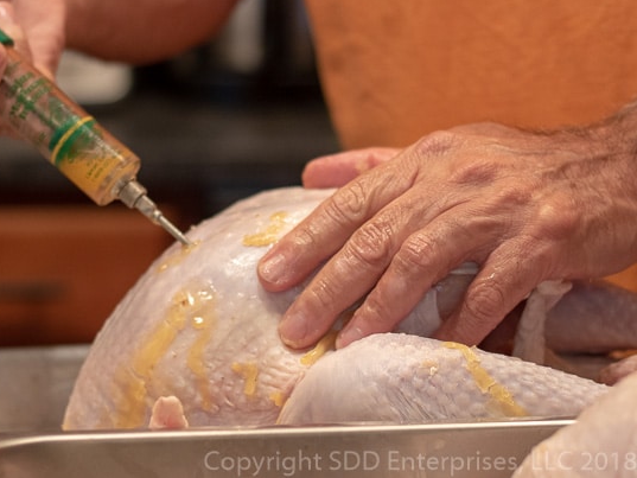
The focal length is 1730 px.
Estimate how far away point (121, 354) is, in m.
0.890
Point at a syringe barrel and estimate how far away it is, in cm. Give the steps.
Pixel: (63, 132)
Opposite edges: (4, 76), (121, 186)
Size in pixels = √((121 - 4)² + (186 - 76)²) = 161 px
Actual size ≈ 8.5 cm
Distance = focal length · actual size / size in pixels = 1730 · 8.5 / 161 = 91.3 cm
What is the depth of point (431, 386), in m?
0.785
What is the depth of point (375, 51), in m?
1.197
